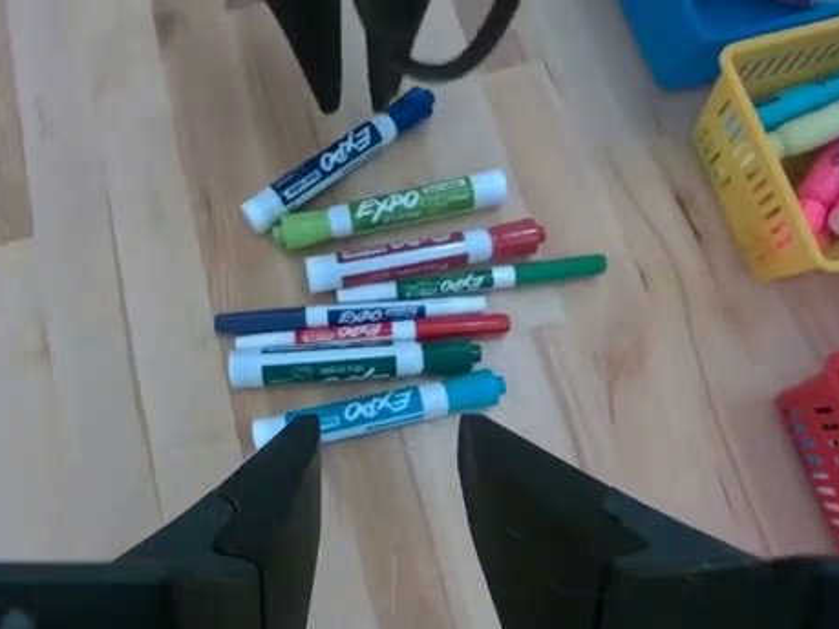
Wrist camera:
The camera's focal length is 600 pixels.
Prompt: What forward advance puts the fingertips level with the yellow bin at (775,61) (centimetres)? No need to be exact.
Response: ~21 cm.

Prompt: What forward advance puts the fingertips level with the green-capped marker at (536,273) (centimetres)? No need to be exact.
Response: ~19 cm.

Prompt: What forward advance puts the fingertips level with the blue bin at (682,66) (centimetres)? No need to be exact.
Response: ~24 cm.

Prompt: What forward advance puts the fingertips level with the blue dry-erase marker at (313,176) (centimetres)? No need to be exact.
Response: ~22 cm.

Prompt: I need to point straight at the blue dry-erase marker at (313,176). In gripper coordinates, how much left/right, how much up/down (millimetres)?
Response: Left 21 mm, up 23 mm.

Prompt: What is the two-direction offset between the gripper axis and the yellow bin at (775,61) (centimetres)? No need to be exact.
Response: Right 20 cm, up 8 cm.

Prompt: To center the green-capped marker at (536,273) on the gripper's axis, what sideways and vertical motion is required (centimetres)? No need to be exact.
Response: Right 9 cm, down 2 cm.

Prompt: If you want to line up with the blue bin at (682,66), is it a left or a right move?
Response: Right.

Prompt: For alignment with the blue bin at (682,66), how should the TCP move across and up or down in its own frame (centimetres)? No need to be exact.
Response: Right 17 cm, up 8 cm.

